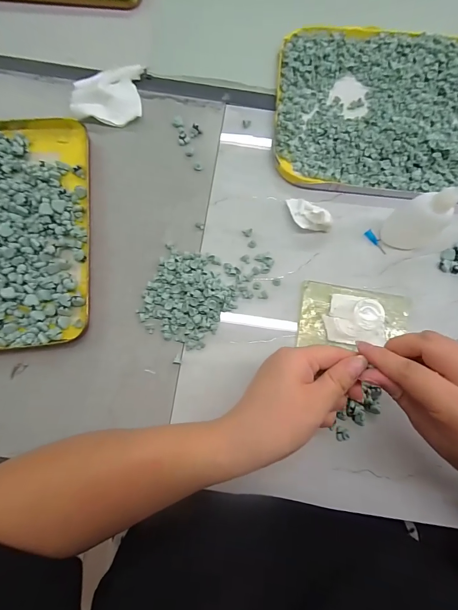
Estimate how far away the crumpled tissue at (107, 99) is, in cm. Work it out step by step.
Edges: (70, 99), (140, 99)
Physical span ~ 7.8 cm
Span in the image = 140 - 70 = 70 px
Focal length ~ 320 px
Distance = focal length * physical span / span in the image = 320 * 7.8 / 70 = 35.7 cm
